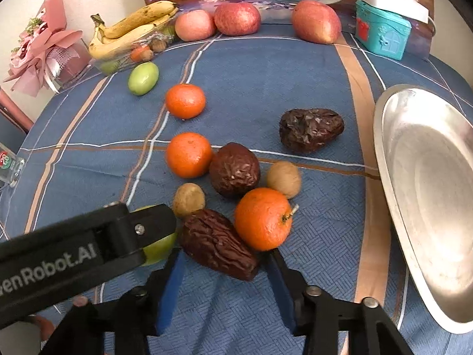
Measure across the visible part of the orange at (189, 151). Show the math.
Real span ~ 3.5 cm
Edges: (181, 177), (196, 133)
Apparent span = sqrt((196 - 181)**2 + (177 - 133)**2) = 46 px
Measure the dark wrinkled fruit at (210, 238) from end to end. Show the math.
Real span ~ 5.2 cm
Edges: (183, 221), (257, 269)
Apparent span = sqrt((257 - 183)**2 + (269 - 221)**2) = 88 px
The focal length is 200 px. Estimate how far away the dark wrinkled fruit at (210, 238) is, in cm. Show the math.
Depth = focal length * real span / apparent span = 200 * 5.2 / 88 = 11.8 cm
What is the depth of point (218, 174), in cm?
12.8
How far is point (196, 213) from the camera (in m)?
0.124
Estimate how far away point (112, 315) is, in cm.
6.3
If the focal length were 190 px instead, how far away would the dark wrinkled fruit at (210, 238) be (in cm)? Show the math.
Depth = focal length * real span / apparent span = 190 * 5.2 / 88 = 11.2 cm
